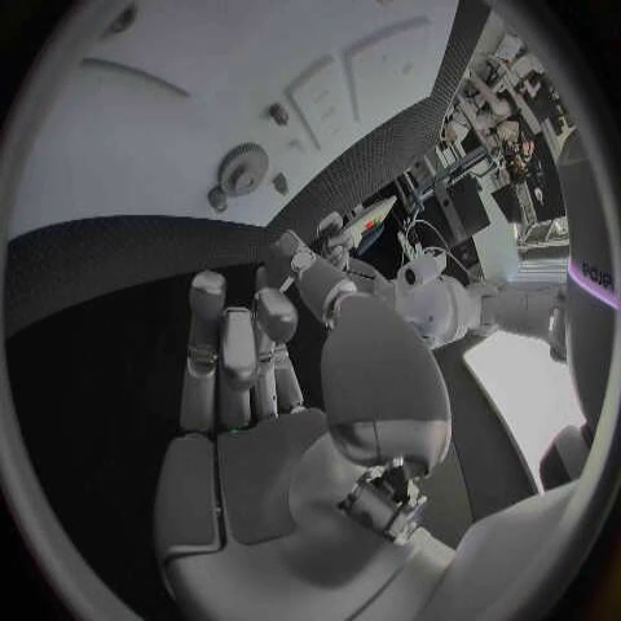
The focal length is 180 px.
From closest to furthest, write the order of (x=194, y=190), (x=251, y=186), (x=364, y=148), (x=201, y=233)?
(x=194, y=190) < (x=251, y=186) < (x=201, y=233) < (x=364, y=148)

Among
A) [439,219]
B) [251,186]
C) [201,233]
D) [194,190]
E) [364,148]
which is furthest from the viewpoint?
[439,219]

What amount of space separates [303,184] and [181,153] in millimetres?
219

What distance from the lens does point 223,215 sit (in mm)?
222

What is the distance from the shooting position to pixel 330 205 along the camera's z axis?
453 millimetres

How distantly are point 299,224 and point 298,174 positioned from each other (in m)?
0.20

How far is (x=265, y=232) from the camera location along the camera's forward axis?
14.54 inches

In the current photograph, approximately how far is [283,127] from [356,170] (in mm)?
256

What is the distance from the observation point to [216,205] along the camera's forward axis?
0.17 metres

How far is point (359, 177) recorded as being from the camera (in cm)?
38.5

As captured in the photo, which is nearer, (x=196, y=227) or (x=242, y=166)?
(x=242, y=166)

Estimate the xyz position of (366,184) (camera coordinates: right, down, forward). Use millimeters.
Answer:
(182, -298, 450)

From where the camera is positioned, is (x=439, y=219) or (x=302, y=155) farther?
(x=439, y=219)

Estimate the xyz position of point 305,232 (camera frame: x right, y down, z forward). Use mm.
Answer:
(2, -199, 541)

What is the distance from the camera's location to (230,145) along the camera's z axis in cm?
13.2

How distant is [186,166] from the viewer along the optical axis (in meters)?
0.12

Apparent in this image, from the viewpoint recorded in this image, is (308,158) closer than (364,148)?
Yes

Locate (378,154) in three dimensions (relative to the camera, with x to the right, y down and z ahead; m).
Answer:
(0.165, -0.281, 0.315)

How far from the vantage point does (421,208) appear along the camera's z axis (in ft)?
3.02

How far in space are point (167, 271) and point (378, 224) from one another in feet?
6.59

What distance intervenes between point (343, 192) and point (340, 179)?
0.08m

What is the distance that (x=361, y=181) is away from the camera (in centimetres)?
41.2

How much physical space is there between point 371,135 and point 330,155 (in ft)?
0.30
